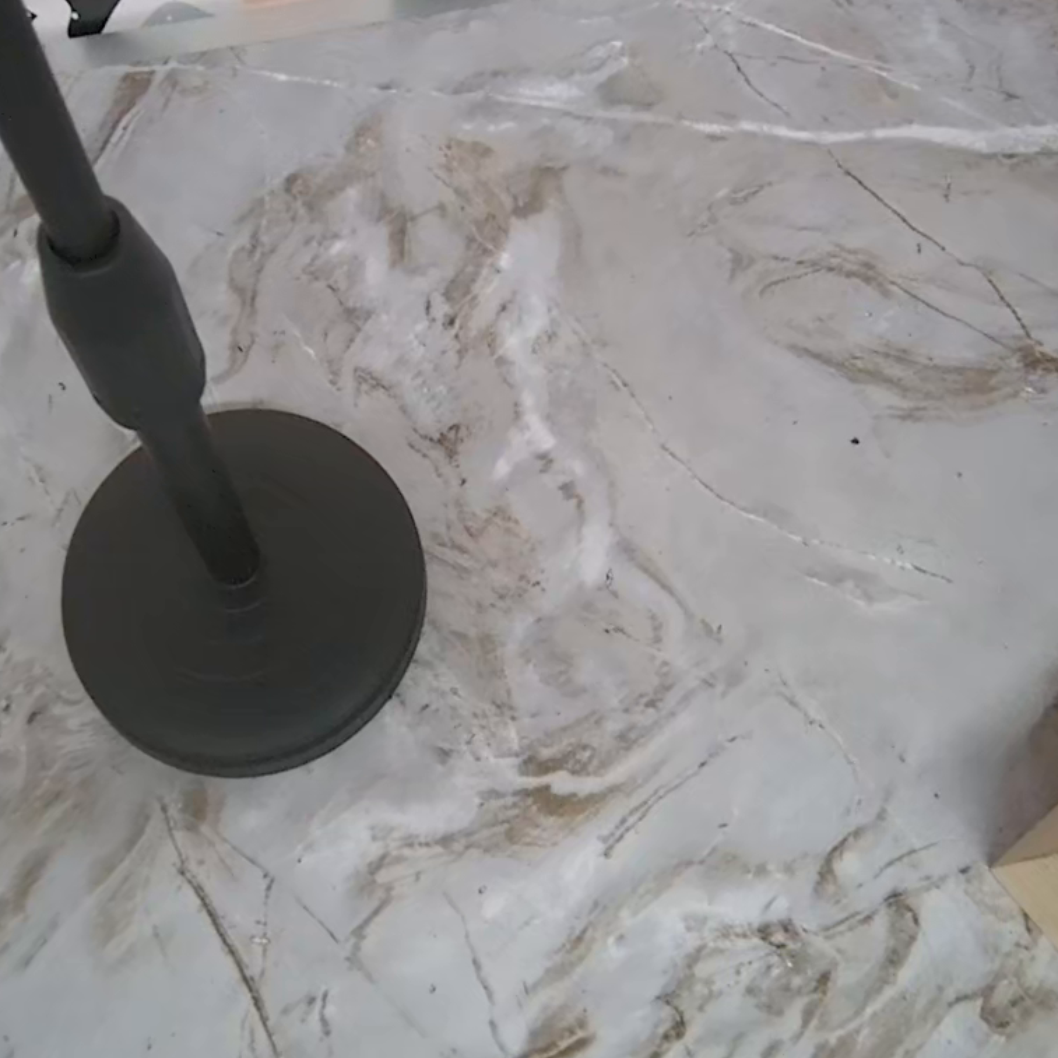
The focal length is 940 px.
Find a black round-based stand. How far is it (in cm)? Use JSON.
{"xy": [235, 677], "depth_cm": 27.5}
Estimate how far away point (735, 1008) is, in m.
0.260
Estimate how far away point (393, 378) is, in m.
0.329
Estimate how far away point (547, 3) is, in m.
0.388
